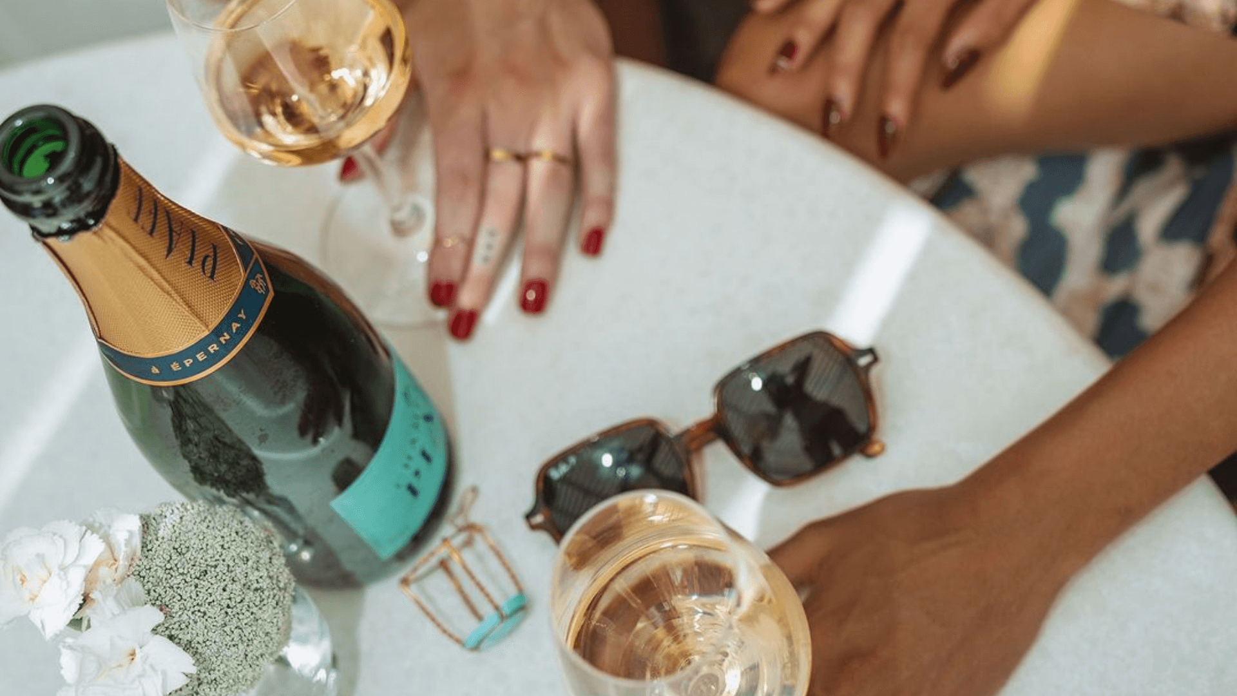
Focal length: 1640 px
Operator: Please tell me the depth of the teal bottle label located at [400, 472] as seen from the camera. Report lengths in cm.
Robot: 57.0 cm
